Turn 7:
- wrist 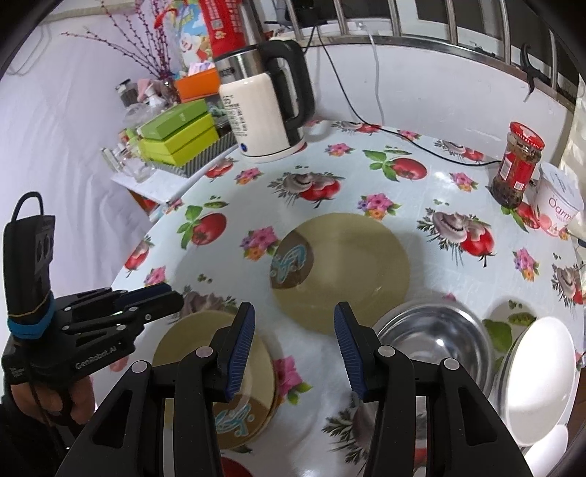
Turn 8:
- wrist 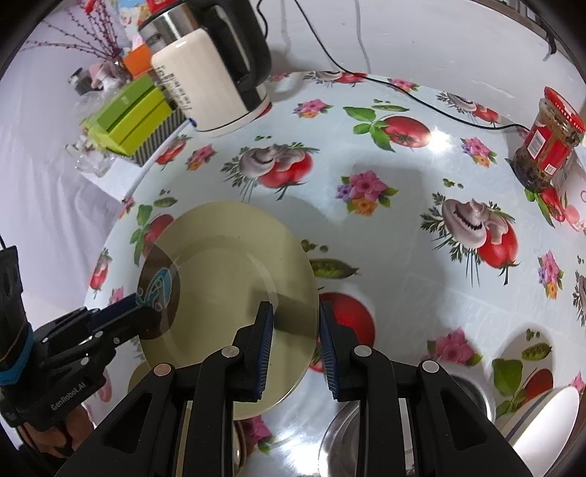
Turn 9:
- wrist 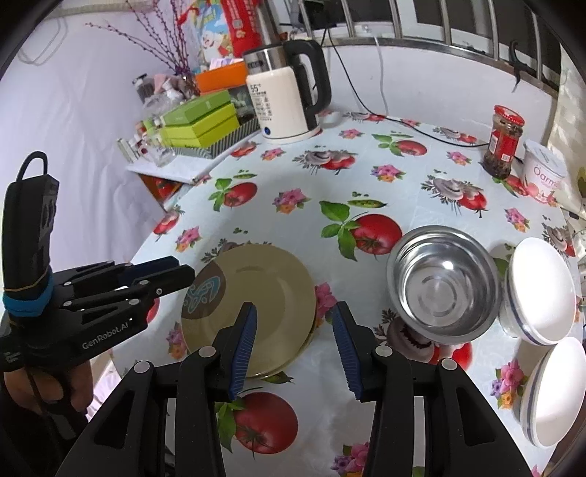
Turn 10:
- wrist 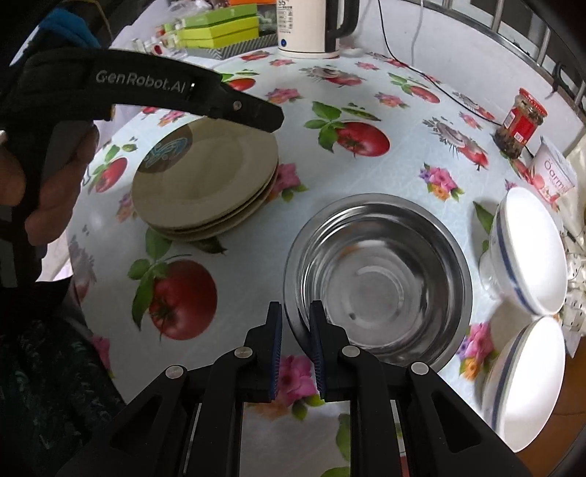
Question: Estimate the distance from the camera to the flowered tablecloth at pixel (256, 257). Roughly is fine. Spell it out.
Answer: Eighteen centimetres

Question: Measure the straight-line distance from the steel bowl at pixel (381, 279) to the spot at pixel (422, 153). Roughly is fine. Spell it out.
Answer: Eighteen centimetres

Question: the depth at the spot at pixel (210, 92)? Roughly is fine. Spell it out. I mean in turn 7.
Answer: Fifty centimetres

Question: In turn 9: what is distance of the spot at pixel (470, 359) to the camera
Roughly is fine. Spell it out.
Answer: Fifteen centimetres

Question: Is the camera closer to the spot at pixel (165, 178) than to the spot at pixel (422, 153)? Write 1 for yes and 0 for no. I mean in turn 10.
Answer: 1

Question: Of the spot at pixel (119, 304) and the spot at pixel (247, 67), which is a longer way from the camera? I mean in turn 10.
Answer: The spot at pixel (247, 67)

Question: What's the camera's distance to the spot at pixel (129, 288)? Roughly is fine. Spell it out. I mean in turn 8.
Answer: Twenty-five centimetres

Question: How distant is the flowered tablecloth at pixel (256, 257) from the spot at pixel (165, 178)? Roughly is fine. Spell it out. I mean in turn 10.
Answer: Twelve centimetres

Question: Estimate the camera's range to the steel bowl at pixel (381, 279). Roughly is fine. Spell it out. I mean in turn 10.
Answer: Sixteen centimetres

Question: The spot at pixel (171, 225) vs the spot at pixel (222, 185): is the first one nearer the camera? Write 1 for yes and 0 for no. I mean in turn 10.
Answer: 1

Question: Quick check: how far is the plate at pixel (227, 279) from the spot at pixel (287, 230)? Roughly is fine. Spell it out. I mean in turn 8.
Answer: Five centimetres

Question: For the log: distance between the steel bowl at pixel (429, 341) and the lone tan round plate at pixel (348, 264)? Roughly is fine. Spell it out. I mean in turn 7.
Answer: Twelve centimetres

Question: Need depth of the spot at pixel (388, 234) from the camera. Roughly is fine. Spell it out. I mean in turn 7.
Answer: Twenty-four centimetres

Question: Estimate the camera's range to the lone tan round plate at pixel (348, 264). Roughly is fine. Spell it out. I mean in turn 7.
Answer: Twenty-five centimetres

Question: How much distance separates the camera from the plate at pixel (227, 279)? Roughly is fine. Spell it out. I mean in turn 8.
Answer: Fifteen centimetres

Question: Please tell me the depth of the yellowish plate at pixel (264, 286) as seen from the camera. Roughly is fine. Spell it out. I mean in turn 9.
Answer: Twenty-four centimetres

